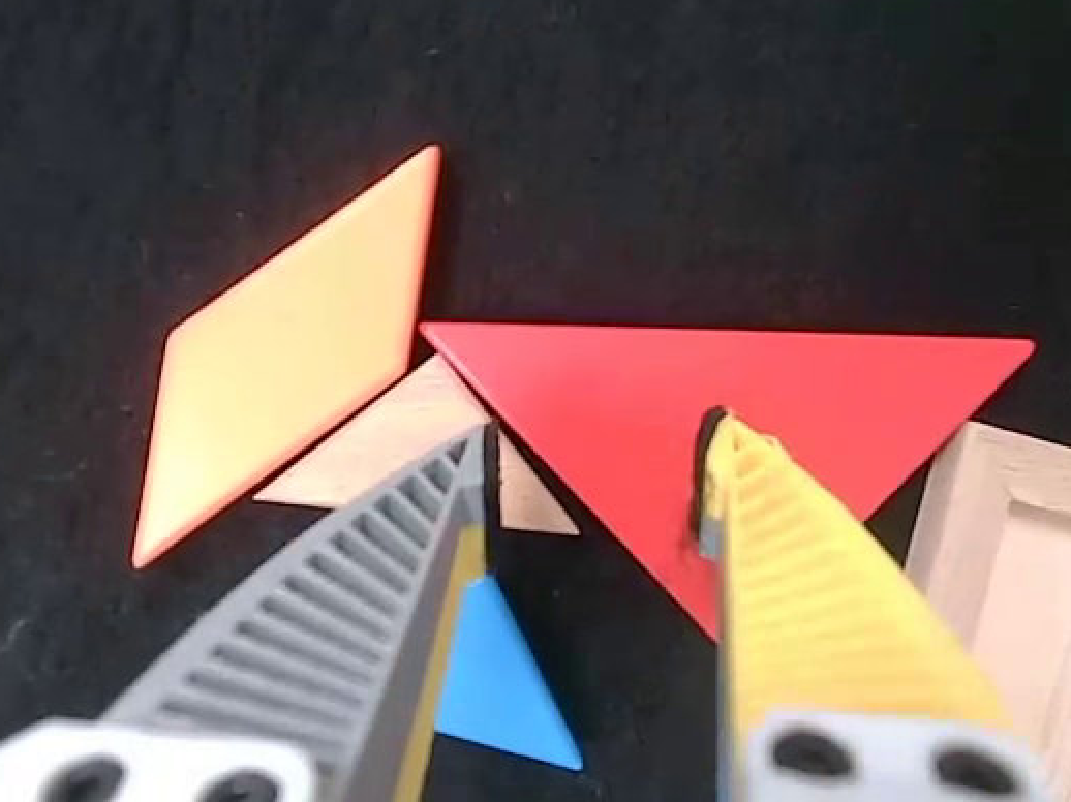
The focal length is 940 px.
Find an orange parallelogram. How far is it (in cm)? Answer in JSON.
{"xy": [288, 356], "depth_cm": 13.6}
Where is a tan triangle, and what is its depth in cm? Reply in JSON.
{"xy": [402, 441], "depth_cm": 13.8}
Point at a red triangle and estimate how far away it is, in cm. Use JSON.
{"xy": [732, 395], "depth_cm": 14.2}
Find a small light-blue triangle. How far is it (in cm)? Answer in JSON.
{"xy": [505, 679], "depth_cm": 13.7}
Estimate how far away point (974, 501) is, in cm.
14.5
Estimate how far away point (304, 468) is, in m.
0.138
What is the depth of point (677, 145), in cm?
15.0
